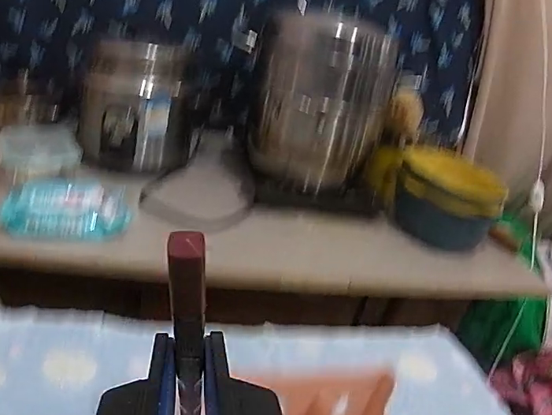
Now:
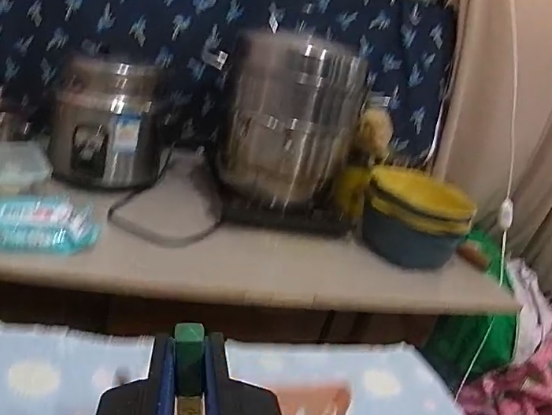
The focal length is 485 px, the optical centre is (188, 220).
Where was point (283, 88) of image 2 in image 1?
[314, 69]
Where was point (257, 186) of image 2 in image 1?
[290, 168]
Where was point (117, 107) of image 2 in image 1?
[146, 91]
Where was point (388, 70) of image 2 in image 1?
[417, 51]
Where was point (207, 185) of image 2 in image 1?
[239, 167]
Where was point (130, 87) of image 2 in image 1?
[159, 69]
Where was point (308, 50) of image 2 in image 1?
[338, 29]
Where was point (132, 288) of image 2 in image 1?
[167, 273]
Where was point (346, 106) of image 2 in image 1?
[378, 87]
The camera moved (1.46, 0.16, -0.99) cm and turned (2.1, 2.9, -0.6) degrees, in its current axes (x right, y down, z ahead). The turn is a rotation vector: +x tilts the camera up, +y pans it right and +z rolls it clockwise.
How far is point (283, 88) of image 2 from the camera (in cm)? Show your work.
In image 1: (314, 69)
Lens distortion: too large to triangulate
Depth ≈ 84.1 cm
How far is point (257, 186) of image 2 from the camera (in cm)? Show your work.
In image 1: (290, 168)
Lens distortion: small
With the camera's turn undone = (290, 168) rotated by (-2.1, -2.9, 0.6) degrees = (265, 187)
Parallax in x = 265 - 257 = 8 px, too small to triangulate
Depth ≈ 92.8 cm
